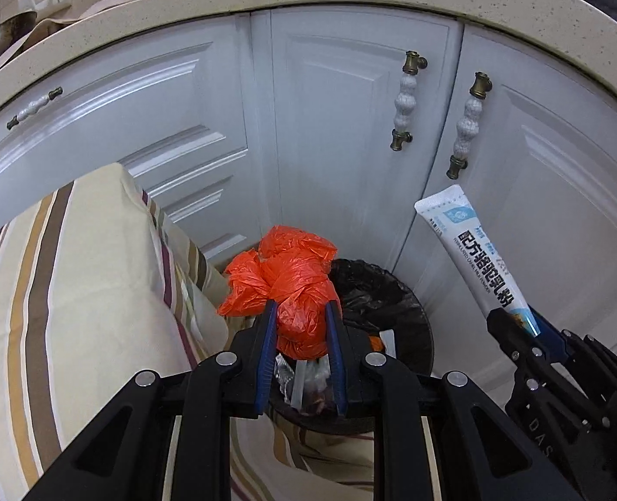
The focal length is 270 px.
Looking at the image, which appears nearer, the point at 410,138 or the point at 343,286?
the point at 410,138

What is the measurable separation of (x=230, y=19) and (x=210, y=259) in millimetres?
606

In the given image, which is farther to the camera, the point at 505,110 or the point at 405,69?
the point at 405,69

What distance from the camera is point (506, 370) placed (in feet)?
0.990

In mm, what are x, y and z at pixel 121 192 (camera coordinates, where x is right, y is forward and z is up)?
(-187, 216, 56)

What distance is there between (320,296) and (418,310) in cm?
32.1

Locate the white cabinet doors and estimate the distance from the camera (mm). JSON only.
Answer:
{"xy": [346, 135], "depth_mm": 365}

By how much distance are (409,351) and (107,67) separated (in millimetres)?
665

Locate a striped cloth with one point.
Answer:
(63,288)

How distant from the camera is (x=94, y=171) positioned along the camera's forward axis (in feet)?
0.811

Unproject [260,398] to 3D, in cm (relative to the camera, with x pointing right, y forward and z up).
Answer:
(-1.3, 6.6, -4.2)

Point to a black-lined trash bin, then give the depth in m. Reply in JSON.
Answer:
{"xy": [393, 305], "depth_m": 0.418}

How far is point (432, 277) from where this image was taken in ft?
1.213

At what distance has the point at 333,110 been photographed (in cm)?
35.6

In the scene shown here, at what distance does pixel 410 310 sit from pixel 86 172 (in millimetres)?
613

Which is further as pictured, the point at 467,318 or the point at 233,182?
the point at 233,182

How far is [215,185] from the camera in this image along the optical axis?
581 millimetres

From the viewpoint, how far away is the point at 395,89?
0.257 metres

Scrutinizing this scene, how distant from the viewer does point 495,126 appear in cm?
19.2

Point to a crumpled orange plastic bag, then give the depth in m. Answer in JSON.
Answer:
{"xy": [289, 284], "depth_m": 0.125}

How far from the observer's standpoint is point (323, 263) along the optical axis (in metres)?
0.145
